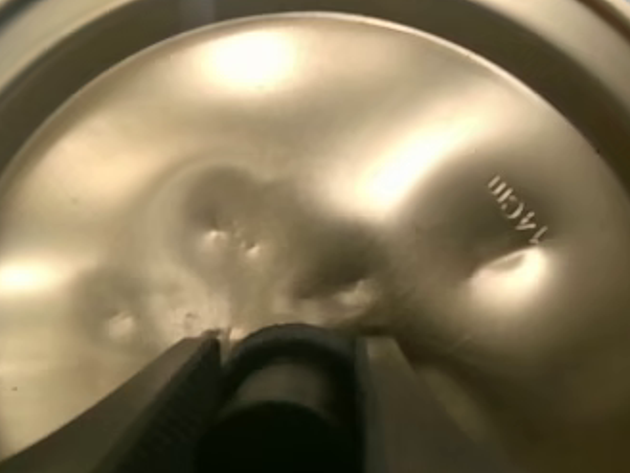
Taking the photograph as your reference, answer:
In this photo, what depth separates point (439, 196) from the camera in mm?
136

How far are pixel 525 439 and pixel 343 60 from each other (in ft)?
0.25

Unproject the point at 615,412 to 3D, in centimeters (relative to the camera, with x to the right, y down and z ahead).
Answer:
(5.4, 3.2, 13.3)

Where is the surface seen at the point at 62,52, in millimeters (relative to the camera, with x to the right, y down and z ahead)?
(-46, -33, 136)

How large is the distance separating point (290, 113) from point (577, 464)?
82mm

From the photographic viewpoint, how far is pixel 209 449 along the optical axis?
11.8 cm

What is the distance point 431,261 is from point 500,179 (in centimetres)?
2.0

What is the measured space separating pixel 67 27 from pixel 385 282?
74 millimetres

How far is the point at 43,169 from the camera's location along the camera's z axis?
143mm

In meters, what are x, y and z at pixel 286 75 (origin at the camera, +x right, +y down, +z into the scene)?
(-0.005, -0.030, 0.137)

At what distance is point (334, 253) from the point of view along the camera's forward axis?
0.14 meters

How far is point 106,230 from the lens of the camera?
14.4cm

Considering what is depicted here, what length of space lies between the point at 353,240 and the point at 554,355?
42mm

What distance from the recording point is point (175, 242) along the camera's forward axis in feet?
0.47

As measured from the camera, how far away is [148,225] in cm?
14.3

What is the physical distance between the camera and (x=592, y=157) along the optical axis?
0.13 m

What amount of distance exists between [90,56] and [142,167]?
0.073 feet

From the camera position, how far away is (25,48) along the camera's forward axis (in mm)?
134
